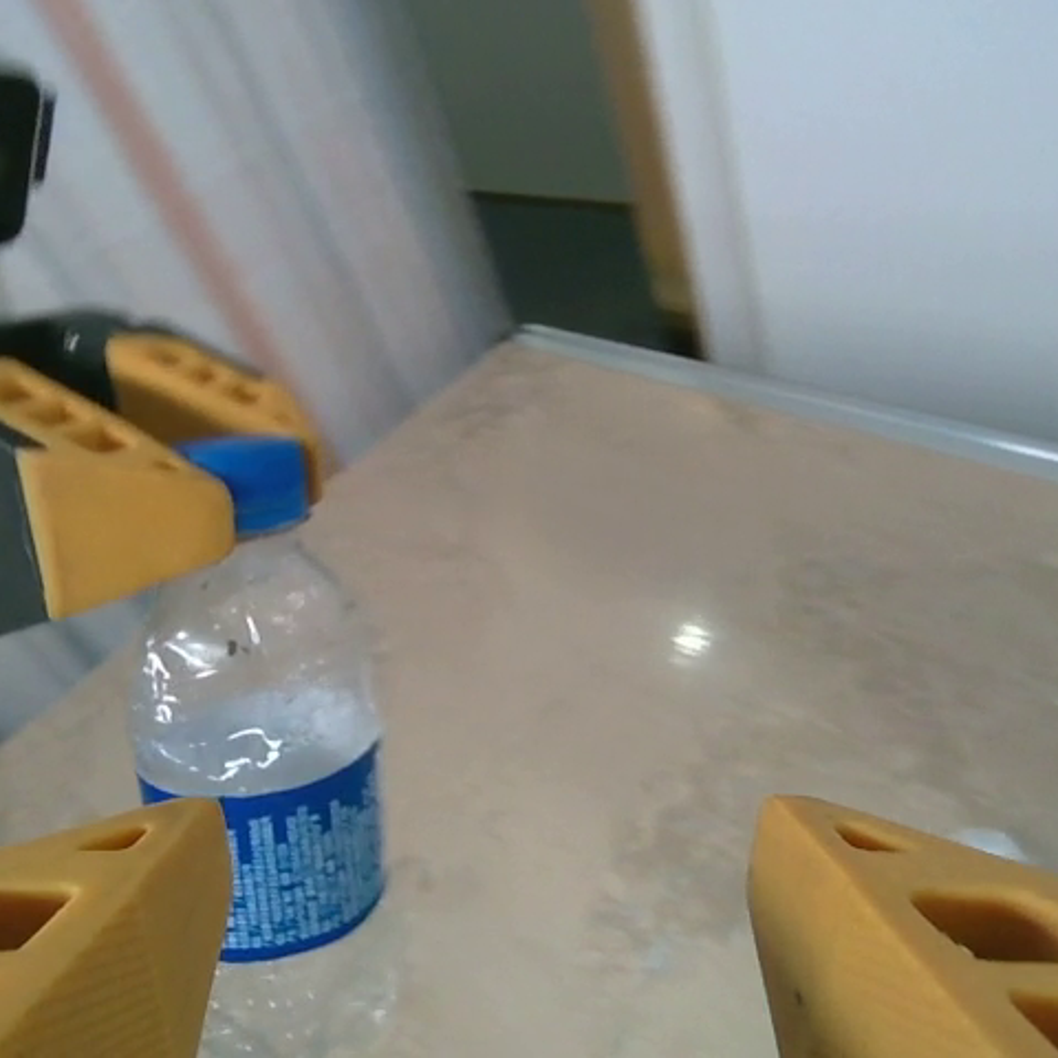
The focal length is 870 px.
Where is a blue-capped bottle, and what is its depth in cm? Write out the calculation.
Position in the image: (252, 704)
Edges: (134, 754), (380, 741)
Apparent size = √((380 − 134)² + (754 − 741)²) = 246 px
Physical size ≈ 5.5 cm
Distance from the camera = focal length × physical size / apparent size = 870 × 5.5 / 246 = 19.5 cm
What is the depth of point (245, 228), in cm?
79.6
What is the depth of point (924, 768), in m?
0.455
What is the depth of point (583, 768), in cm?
52.6
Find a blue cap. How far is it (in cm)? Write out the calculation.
Position in the image: (261, 468)
Edges: (238, 435), (258, 532)
Apparent size = √((258 − 238)² + (532 − 435)²) = 99 px
Physical size ≈ 2.2 cm
Distance from the camera = focal length × physical size / apparent size = 870 × 2.2 / 99 = 19.3 cm
